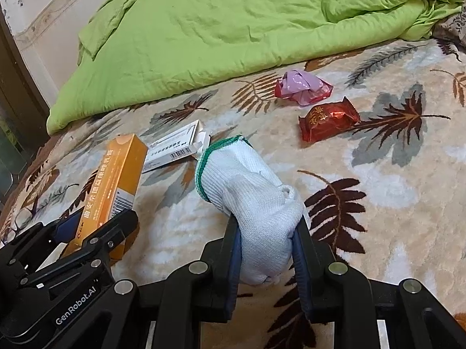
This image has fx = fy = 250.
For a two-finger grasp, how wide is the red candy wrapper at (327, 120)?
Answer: 3.9 centimeters
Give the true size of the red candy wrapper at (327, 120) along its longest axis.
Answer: 7.1 centimeters
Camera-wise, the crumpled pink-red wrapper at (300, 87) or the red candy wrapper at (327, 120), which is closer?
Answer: The red candy wrapper
